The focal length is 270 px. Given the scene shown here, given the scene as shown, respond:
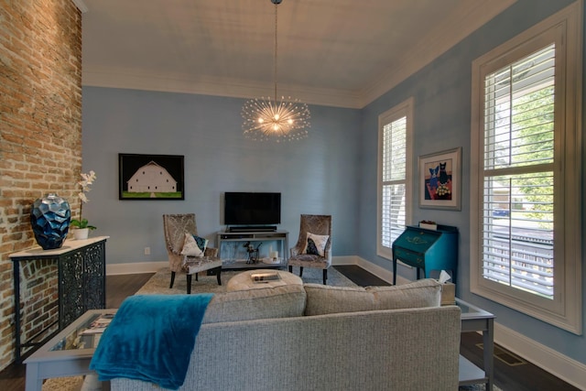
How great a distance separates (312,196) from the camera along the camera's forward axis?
16.9ft

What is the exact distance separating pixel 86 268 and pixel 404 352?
2824 millimetres

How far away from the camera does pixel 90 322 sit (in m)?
1.67

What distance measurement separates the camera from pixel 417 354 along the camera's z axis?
140 centimetres

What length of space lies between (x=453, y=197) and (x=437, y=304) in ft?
6.17

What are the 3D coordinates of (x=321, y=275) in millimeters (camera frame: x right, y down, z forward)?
(475, 1312, 4469)

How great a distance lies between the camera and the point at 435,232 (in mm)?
3113

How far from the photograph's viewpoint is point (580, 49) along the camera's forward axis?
1916 millimetres

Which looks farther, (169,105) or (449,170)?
(169,105)

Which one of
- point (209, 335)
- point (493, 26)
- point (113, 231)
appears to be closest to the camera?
point (209, 335)

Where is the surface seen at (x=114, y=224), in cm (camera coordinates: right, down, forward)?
(-292, 48, 445)

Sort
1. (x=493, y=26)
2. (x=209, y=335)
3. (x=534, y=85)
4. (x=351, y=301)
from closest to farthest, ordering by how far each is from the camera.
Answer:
(x=209, y=335)
(x=351, y=301)
(x=534, y=85)
(x=493, y=26)

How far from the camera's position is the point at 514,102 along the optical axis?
2.38 m

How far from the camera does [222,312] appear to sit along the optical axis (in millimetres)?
1252

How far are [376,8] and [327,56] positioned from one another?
1062 mm

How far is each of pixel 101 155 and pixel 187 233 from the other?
6.67 ft

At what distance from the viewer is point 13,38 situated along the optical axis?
2107 millimetres

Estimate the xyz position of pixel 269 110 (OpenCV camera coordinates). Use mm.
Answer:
(-281, -1023, 3262)

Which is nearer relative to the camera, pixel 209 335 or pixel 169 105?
pixel 209 335

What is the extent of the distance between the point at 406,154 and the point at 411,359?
3.11 metres

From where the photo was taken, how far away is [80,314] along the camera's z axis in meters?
2.48

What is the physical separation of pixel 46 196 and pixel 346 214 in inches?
171
